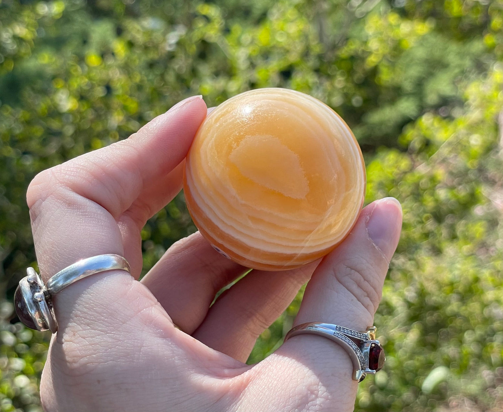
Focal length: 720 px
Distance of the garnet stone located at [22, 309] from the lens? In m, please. That's 0.199 m.
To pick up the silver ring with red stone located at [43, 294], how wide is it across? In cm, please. The silver ring with red stone located at [43, 294]: about 1.8 cm.
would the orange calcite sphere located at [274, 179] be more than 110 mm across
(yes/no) no
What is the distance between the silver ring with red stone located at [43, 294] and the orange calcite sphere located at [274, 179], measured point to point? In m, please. 0.071 m or so.
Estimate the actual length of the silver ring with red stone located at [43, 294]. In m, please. I'd put the silver ring with red stone located at [43, 294] at 0.032 m.
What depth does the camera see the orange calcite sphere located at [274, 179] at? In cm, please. Depth: 20.3 cm.
